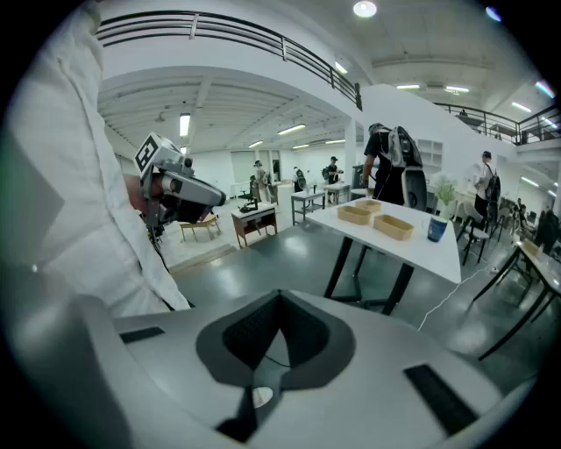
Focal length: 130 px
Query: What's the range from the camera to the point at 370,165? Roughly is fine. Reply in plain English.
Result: Maybe 1.2m.
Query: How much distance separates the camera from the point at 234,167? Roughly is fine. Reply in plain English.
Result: That's 5.3m.
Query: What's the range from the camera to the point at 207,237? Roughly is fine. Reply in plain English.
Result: That's 2.7m.
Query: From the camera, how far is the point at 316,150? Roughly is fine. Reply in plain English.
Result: It's about 5.4m away.
